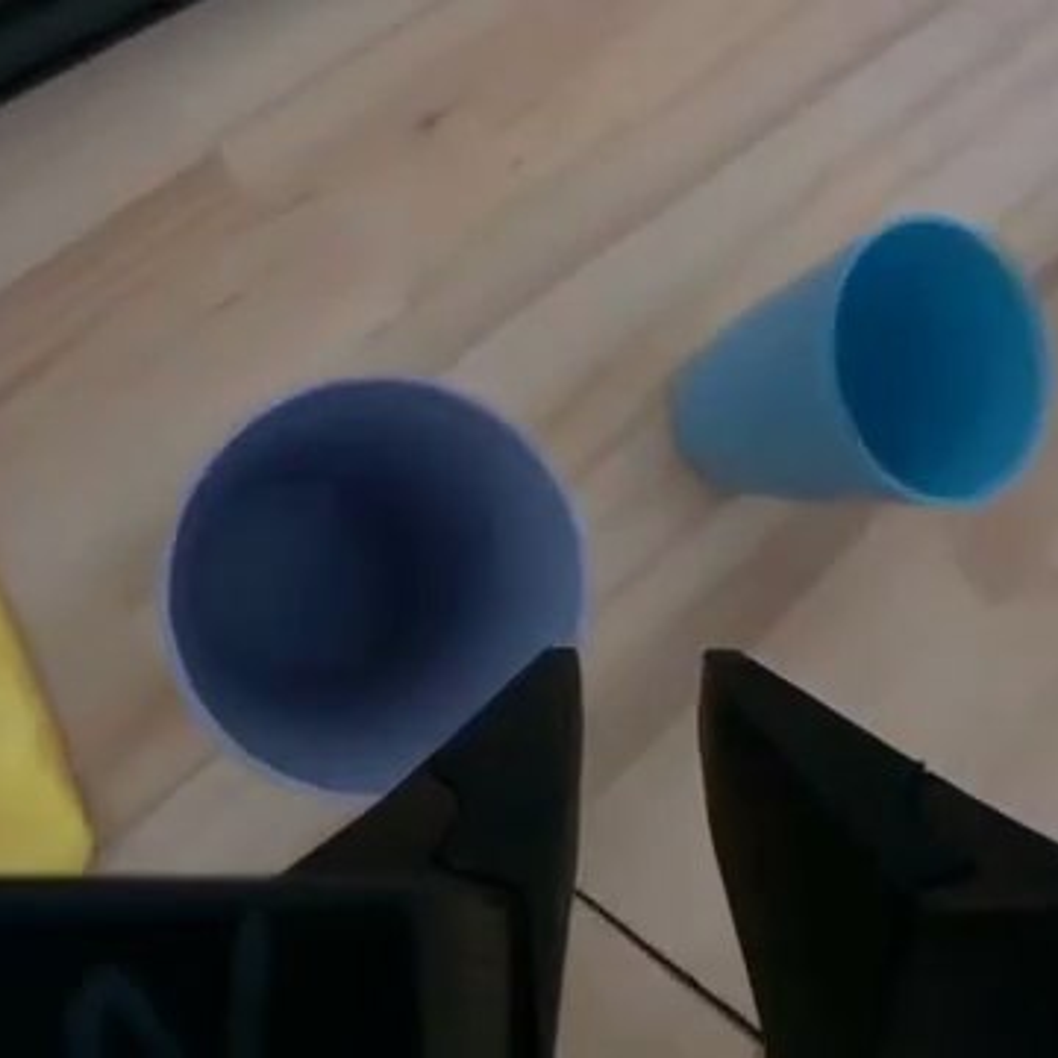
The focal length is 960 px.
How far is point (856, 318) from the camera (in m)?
0.308
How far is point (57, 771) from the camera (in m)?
0.259
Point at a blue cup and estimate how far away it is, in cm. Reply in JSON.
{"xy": [803, 412], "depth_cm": 25.3}
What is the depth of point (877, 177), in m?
0.378
